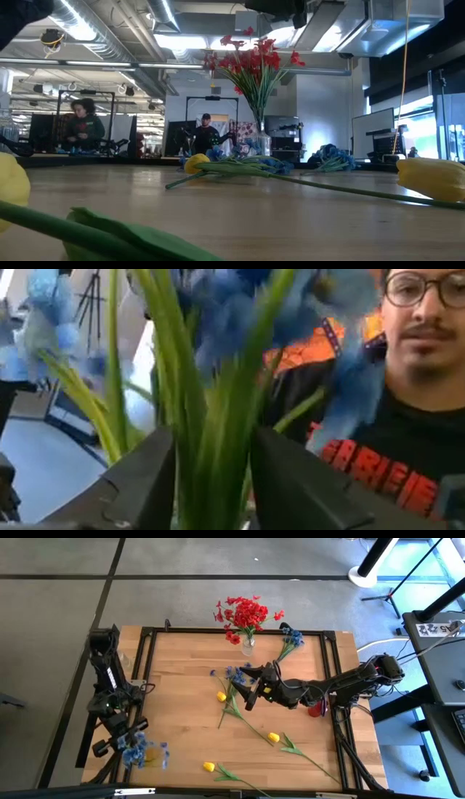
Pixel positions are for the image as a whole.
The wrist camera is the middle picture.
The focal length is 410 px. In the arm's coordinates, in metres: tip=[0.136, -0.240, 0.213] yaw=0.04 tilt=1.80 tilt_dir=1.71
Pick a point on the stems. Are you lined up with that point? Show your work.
Stems: pixel (201, 450)
Going straight down, the gripper lands at: (212, 449)
Error right in the image ≈ -0.003 m
Error up in the image ≈ -0.005 m
Image right, in the arm's axes = (cos(yaw), sin(yaw)) = (cos(0.04), sin(0.04)) = (0.999, 0.040)
Image up, in the arm's axes = (-sin(yaw), cos(yaw)) = (-0.040, 0.999)
Move = error right × image right + error up × image up = -0.003 × (0.999, 0.040) + (-0.005) × (-0.040, 0.999) = (-0.003, -0.005) m
New position = tip + move = (0.136, -0.240) + (-0.003, -0.005) = (0.133, -0.245) m
Distance to move = √((-0.003)² + (-0.005)²) = 0.006 m
Lined up (within 0.02 m)? 0.006 < 0.02, so yes
